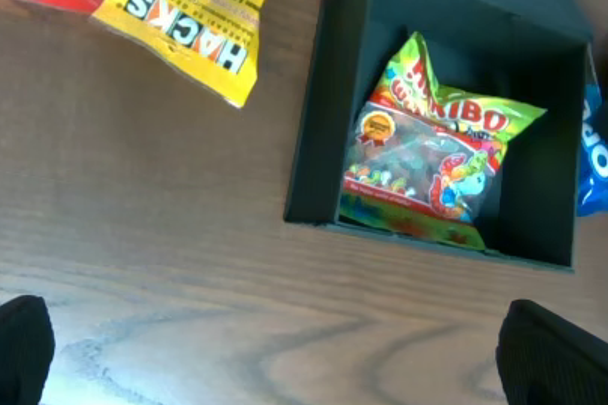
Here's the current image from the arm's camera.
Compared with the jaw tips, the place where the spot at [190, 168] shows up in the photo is higher.
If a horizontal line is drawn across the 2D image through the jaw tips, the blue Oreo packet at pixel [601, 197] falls above it.
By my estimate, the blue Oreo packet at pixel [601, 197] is 43.2 centimeters from the camera.
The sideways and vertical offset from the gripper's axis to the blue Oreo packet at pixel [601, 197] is 29.4 centimeters to the right and 15.5 centimeters down.
